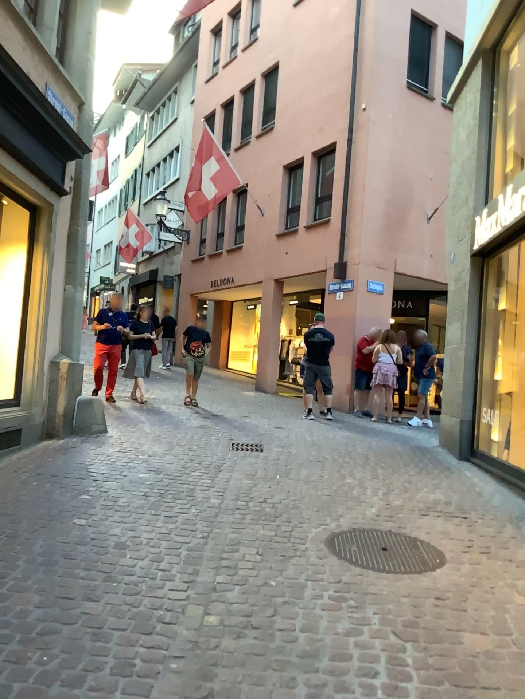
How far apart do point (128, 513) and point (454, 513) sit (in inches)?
94.5

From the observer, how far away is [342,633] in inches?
98.3

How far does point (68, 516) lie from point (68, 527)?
193mm

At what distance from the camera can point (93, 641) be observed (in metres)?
2.31

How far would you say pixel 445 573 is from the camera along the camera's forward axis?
3240 mm

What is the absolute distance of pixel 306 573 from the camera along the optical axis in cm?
313

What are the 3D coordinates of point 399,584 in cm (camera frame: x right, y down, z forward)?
(73, 128, 306)

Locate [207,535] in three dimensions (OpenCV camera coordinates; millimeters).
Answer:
(-334, 1205, 3613)

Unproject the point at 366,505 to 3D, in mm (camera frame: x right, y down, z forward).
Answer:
(808, 1259, 4469)

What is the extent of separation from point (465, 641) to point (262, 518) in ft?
5.72

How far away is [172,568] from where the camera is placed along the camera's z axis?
3.08m

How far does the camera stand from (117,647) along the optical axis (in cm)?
230

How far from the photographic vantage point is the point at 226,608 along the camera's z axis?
8.77 feet

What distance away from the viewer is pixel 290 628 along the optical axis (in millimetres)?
2529

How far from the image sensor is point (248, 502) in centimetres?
436
